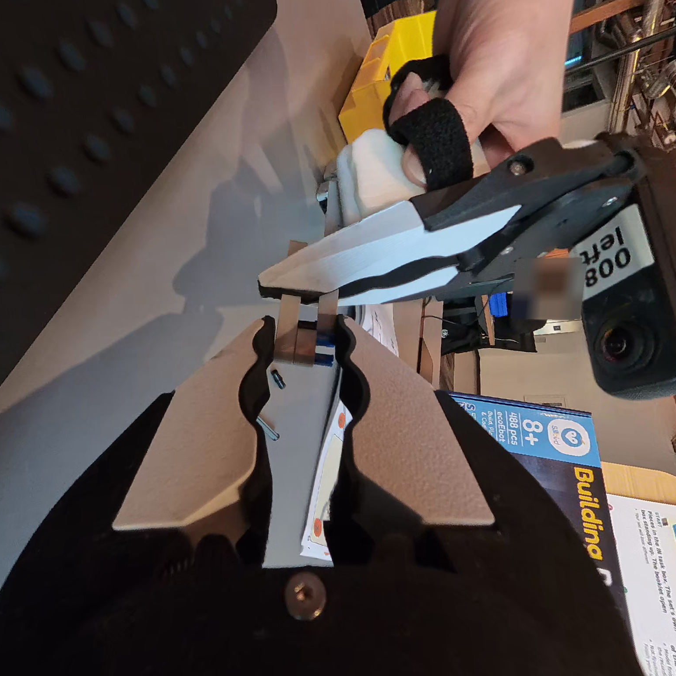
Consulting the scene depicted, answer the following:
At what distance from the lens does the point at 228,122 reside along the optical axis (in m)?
0.24

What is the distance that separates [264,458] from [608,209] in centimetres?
18.1

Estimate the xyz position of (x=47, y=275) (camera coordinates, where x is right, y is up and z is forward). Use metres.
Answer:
(-0.100, 0.021, 0.113)

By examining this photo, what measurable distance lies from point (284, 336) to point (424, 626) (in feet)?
0.34

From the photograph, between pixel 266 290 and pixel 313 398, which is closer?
pixel 266 290

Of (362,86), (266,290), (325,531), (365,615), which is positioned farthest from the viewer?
(362,86)

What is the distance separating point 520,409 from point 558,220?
1.133 ft

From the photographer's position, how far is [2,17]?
109 mm

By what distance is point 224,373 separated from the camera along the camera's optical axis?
0.10 meters

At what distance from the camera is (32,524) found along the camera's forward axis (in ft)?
0.38

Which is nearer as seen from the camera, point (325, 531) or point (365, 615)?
point (365, 615)

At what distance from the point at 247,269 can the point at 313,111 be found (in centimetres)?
21.3

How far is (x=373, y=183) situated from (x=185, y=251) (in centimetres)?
11.2

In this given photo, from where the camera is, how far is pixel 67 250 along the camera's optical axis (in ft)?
0.39

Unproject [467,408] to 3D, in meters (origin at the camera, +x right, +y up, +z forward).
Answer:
(0.156, -0.087, 0.449)

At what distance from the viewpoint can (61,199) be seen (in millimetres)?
119

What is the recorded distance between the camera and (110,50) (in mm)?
142

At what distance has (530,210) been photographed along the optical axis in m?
0.15

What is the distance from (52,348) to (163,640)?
0.13 meters

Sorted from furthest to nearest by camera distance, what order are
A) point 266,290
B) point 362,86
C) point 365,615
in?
point 362,86 → point 266,290 → point 365,615

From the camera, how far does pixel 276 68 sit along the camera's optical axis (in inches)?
11.78

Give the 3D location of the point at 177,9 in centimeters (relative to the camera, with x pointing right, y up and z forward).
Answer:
(-8.3, 16.6, 17.8)
